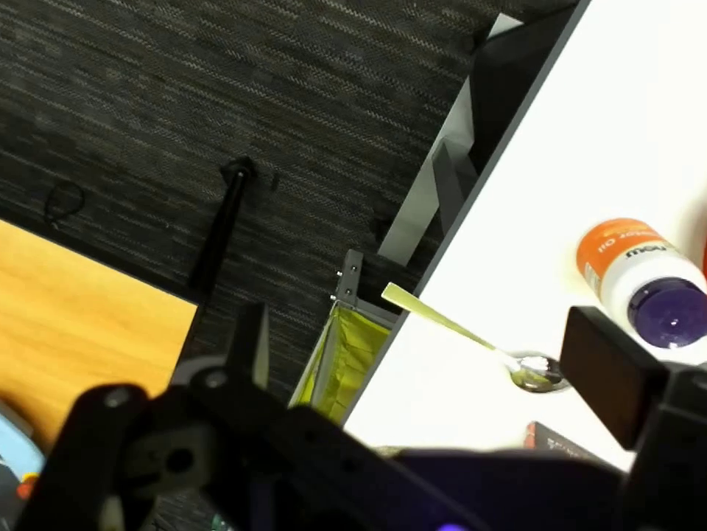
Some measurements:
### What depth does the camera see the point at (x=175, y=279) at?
That's 141.0 cm.

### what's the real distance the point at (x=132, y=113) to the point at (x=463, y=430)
About 106.1 cm apart.

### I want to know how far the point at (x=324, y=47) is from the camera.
Close to 113.9 cm.

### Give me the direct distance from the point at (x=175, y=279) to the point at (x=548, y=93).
I get 117.7 cm.

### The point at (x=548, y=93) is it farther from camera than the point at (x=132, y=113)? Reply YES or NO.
NO

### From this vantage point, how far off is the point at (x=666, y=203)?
Looks like 44.7 cm.

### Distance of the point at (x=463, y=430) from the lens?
That's 55.5 cm.

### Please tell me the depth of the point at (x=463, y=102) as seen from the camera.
The camera is 106.0 cm from the point at (x=463, y=102).

